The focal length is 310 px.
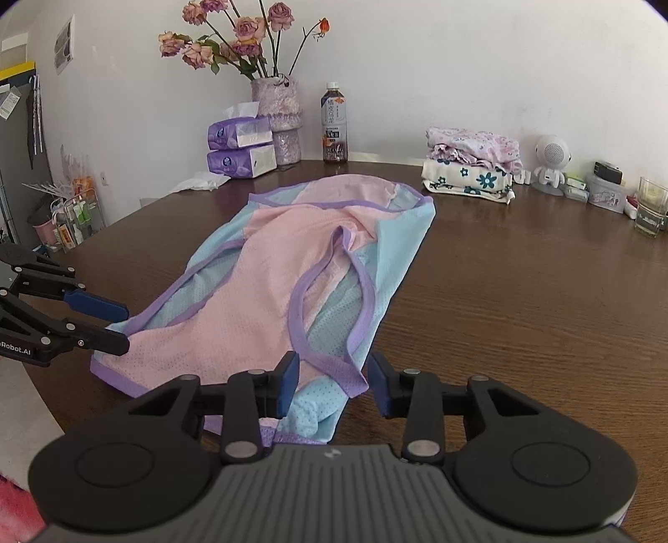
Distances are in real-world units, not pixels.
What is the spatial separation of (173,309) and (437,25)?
2.548 feet

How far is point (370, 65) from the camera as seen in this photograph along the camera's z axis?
2.075 ft

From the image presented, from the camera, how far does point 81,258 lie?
395 millimetres

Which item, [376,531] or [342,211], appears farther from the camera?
[342,211]

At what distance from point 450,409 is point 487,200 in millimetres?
503

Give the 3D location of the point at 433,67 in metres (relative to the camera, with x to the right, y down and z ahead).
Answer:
(0.236, -0.506, 0.579)

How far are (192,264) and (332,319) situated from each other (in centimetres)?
18.4

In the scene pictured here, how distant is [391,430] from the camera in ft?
0.531

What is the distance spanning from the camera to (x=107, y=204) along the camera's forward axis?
145.3 cm

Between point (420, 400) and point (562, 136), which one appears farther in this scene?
point (562, 136)

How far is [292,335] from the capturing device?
228 millimetres

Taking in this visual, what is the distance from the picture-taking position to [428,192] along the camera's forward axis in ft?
1.715

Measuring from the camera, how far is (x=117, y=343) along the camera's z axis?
189 mm

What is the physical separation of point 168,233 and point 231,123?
315mm

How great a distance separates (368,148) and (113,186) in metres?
1.427

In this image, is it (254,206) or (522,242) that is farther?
(254,206)

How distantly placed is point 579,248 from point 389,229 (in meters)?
0.278

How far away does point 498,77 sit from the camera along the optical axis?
526 millimetres

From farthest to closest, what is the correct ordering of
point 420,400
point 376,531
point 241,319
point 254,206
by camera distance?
point 254,206, point 241,319, point 420,400, point 376,531

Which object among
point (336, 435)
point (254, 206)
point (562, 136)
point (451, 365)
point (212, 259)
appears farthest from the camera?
point (562, 136)

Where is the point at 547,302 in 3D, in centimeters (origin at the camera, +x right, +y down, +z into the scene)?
(20.2, 1.8, 24.6)

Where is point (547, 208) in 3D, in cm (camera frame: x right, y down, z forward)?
(39.6, -13.7, 46.6)

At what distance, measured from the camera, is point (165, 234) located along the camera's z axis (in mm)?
436
